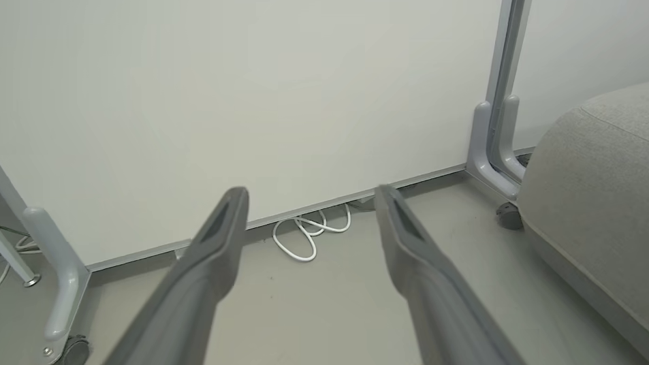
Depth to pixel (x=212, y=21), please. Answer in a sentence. The camera is 52.3 cm from pixel (x=212, y=21).
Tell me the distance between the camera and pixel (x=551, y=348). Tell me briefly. Approximately 54.5 cm.
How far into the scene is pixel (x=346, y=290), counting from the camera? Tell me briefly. Approximately 68.4 cm.
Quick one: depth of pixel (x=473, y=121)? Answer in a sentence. The camera is 79.8 cm from pixel (x=473, y=121).
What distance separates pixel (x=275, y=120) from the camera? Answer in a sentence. It's roughly 64.7 cm from the lens.
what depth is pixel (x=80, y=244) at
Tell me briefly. Somewhere near 66.9 cm.
